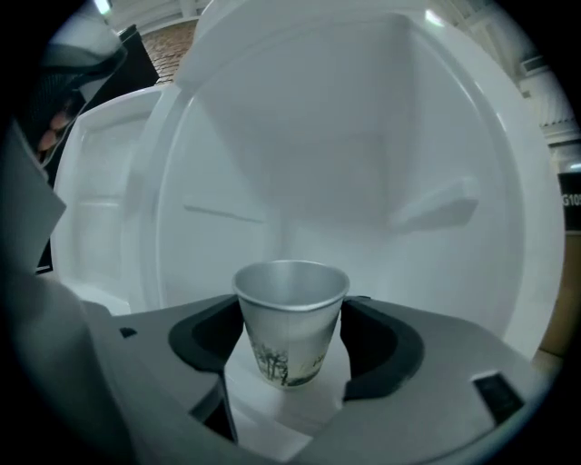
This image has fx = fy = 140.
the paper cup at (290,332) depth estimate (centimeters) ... 6
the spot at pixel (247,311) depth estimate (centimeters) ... 6
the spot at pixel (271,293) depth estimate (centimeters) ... 10
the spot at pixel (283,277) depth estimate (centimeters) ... 10
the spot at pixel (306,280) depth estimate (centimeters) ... 10
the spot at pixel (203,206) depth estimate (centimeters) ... 17
